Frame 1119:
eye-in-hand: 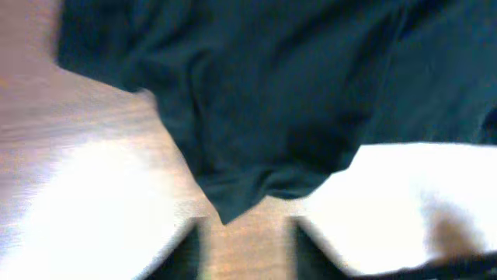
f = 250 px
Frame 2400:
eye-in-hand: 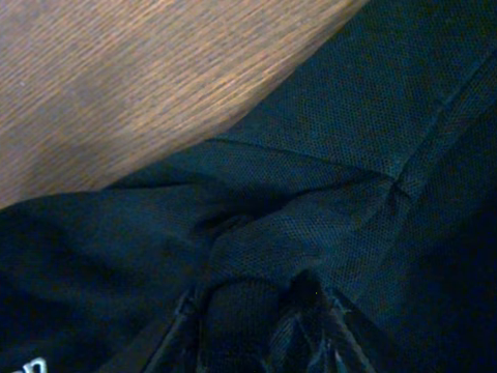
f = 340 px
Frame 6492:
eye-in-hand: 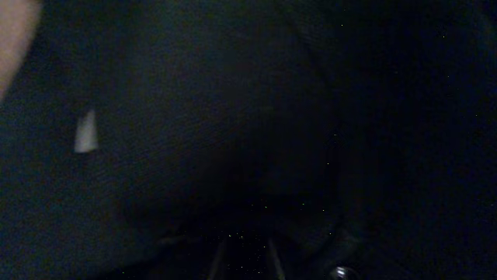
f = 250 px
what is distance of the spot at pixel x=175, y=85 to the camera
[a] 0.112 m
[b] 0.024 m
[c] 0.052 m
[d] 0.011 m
a
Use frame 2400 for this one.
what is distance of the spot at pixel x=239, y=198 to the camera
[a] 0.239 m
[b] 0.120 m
b
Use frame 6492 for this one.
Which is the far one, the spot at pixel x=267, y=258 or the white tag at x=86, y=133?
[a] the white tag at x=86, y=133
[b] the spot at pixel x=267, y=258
a
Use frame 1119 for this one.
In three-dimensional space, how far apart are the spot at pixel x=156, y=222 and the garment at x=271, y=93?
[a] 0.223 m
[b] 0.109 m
a
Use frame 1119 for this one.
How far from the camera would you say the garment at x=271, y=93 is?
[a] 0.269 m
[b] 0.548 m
a
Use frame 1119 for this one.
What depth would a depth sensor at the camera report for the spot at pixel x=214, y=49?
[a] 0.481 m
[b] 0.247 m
b
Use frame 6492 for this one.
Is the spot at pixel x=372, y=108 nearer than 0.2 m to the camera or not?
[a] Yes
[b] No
a
